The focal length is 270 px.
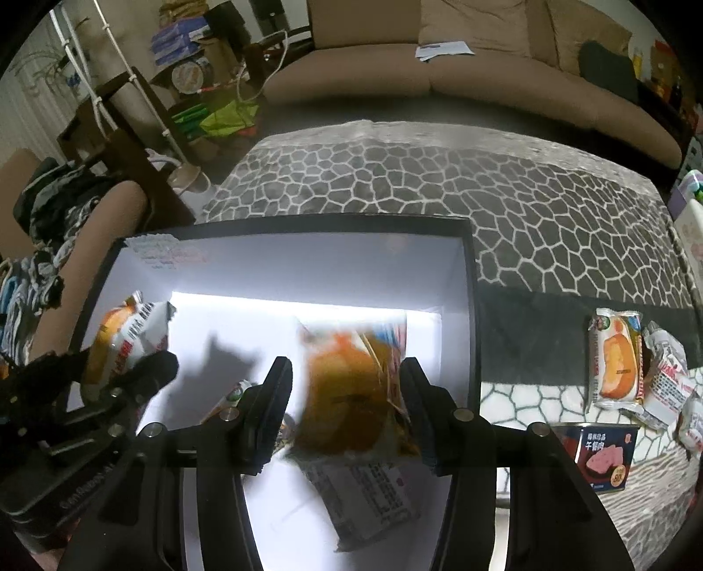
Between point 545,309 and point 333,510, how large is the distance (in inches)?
9.77

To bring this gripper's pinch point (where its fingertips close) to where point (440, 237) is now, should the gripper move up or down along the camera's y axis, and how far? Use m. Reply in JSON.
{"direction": "up", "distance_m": 0.066}

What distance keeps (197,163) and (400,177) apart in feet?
4.104

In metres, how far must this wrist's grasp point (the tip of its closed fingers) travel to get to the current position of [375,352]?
0.088

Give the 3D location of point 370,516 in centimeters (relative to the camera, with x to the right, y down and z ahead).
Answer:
(1.6, 14.5, 12.8)

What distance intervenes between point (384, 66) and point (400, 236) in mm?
892

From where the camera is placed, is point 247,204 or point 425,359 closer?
point 425,359

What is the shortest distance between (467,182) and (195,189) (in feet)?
3.441

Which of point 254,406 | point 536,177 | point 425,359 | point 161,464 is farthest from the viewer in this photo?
point 536,177

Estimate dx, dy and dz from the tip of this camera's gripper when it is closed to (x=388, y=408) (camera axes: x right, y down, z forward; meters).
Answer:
(0.028, 0.043, 0.041)

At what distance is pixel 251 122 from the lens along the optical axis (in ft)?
3.314

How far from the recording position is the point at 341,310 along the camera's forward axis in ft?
0.811

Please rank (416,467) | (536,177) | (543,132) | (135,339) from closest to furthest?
(135,339) → (416,467) → (536,177) → (543,132)

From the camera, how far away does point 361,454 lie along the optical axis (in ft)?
0.506

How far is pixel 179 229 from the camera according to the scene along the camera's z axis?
183mm

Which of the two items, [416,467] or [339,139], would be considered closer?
[416,467]

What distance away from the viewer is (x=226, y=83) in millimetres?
877

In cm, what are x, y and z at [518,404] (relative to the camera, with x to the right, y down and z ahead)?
(14.3, 9.4, 17.6)

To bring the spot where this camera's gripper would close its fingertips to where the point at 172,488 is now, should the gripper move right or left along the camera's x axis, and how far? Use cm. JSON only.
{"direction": "left", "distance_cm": 5.0}

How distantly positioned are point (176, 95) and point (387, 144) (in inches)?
63.88

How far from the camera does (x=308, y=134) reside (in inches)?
17.03

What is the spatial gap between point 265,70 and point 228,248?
102.1 centimetres

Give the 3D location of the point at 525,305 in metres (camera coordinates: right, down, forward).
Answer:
(0.171, 0.014, 0.215)

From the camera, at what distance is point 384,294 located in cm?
21.7

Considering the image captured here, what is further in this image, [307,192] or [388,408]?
[307,192]

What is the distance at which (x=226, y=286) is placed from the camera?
25.5 centimetres

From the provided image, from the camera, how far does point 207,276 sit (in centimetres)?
24.2
